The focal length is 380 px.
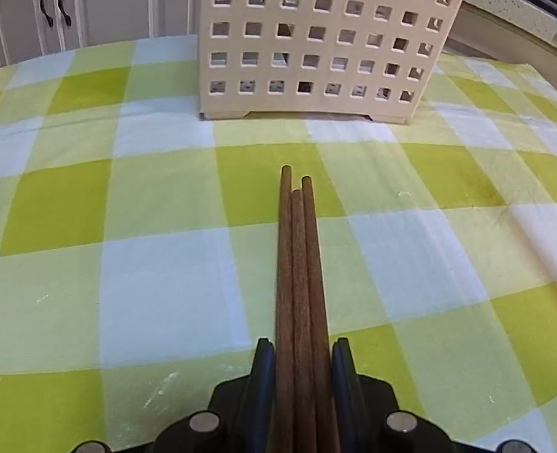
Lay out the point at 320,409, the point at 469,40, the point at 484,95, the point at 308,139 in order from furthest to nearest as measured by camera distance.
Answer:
the point at 469,40
the point at 484,95
the point at 308,139
the point at 320,409

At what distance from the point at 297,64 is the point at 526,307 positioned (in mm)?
177

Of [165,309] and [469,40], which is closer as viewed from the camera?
[165,309]

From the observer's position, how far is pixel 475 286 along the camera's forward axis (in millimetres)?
161

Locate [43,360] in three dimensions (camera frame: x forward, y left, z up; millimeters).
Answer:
(116, 90, -48)

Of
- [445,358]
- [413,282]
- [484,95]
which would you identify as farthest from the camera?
[484,95]

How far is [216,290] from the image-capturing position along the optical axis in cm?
14.5

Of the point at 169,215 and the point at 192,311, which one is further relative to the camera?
the point at 169,215

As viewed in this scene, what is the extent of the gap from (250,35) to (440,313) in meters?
0.16

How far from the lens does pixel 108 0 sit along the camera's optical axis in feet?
2.03

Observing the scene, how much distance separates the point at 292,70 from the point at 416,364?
0.16 meters

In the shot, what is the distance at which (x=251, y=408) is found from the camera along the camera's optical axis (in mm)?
83

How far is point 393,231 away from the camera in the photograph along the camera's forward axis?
177 mm

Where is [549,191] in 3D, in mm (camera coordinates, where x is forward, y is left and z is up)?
(225, -197, 30)

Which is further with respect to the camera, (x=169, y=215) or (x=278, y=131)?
(x=278, y=131)

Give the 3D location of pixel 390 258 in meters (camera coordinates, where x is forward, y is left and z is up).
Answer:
(0.166, -0.051, -0.014)

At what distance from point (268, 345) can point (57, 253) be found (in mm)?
104

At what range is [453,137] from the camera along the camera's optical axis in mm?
245

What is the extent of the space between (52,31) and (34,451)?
0.96 meters

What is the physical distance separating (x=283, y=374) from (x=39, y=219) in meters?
0.14

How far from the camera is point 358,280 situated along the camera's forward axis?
0.512 ft

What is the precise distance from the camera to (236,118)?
0.22 m

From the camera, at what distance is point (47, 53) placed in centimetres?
77.0
